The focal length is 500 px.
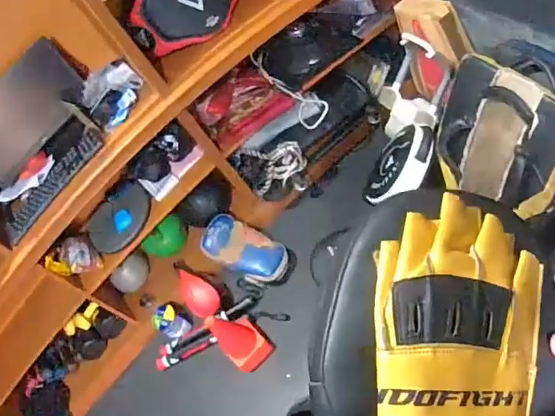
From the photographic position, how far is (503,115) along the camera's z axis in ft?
4.399

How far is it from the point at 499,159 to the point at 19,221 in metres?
1.519

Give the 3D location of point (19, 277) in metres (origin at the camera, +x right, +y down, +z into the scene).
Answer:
(-0.876, 0.195, 1.489)

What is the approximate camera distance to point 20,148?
4.864ft

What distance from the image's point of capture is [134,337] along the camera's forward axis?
6.534 feet

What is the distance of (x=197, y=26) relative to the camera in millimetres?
1488

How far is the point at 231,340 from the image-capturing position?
1772mm

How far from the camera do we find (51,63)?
4.769 feet

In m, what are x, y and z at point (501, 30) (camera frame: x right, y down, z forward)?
(0.732, -0.642, 1.498)

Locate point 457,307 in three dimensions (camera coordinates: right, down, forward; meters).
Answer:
(0.137, 0.075, 0.354)

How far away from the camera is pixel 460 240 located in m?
0.383

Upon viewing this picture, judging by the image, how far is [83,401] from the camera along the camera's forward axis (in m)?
1.925

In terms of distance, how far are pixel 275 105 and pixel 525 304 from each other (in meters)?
1.579

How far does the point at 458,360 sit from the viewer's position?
1.127ft
